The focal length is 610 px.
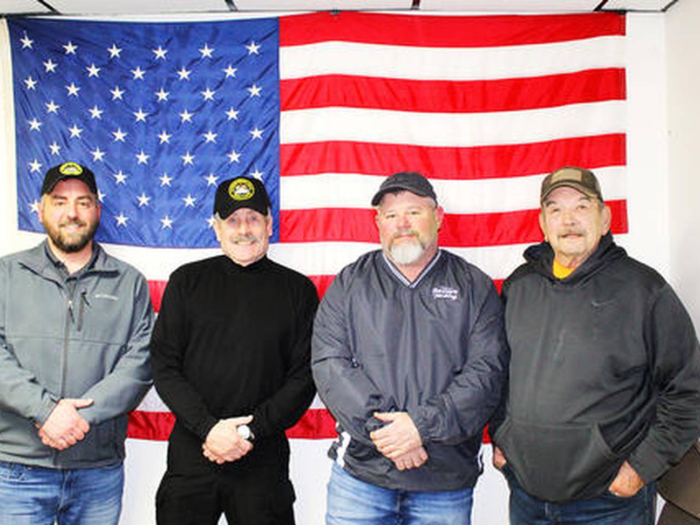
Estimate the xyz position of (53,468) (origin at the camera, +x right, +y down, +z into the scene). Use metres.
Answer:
(-1.27, 0.89, 2.61)

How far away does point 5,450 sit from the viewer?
8.54 ft

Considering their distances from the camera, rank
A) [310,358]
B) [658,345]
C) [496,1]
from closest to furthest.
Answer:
[658,345]
[310,358]
[496,1]

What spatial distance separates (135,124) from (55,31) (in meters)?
0.70

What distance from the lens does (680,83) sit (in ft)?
10.3

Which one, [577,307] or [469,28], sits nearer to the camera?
[577,307]

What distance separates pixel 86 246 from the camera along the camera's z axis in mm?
2904

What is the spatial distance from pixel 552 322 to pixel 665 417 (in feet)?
1.65

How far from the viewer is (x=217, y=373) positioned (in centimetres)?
258

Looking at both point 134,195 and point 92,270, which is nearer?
point 92,270

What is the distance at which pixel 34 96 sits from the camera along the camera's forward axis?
334 centimetres

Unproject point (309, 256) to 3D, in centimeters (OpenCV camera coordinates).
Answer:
(-22, -3, 325)

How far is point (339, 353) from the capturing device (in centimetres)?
244

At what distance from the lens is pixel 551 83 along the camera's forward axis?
3291 mm

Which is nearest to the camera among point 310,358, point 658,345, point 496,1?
point 658,345

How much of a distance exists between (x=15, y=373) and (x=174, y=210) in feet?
3.78

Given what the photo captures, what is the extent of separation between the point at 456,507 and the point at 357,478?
40 cm

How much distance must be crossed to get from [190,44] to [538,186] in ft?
6.72

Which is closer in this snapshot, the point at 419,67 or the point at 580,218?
the point at 580,218

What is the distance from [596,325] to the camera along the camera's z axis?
2.30 metres

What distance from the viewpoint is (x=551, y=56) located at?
3301mm

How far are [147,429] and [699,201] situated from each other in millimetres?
3003

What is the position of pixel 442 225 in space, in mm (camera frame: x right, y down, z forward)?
(493, -198, 3262)
